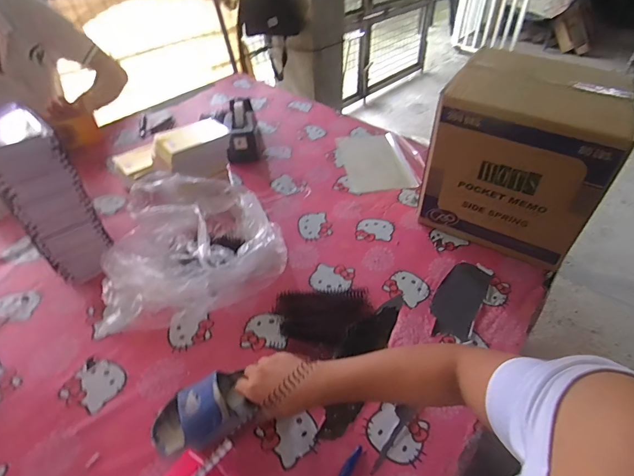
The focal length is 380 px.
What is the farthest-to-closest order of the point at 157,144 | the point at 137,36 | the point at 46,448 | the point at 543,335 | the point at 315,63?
the point at 315,63, the point at 137,36, the point at 543,335, the point at 157,144, the point at 46,448

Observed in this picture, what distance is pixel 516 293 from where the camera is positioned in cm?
67.8

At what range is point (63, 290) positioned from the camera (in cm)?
72.8

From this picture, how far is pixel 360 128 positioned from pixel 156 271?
0.714 metres

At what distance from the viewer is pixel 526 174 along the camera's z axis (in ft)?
2.006

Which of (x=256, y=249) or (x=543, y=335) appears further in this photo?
(x=543, y=335)

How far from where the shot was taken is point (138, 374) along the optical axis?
605 mm

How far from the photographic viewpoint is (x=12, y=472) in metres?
0.520

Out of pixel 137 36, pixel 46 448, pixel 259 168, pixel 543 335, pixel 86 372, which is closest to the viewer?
pixel 46 448

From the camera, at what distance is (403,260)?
2.469ft

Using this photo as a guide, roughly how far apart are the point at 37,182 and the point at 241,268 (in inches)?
12.71

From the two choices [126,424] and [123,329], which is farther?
[123,329]

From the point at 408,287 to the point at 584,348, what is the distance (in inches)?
52.80

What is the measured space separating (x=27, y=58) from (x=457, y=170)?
3.891 ft

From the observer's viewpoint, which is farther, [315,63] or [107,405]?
[315,63]

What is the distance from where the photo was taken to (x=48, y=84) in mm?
1156

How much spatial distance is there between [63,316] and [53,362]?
0.089 m

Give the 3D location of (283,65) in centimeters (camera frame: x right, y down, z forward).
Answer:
(-18.0, -98.0, 217.4)

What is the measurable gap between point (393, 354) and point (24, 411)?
528 mm

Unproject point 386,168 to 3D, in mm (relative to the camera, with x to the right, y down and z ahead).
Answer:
(191, -186, 1000)

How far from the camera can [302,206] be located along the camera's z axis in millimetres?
873

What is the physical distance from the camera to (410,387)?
441mm

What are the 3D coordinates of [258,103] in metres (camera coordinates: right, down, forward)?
(-0.185, -0.443, 1.264)
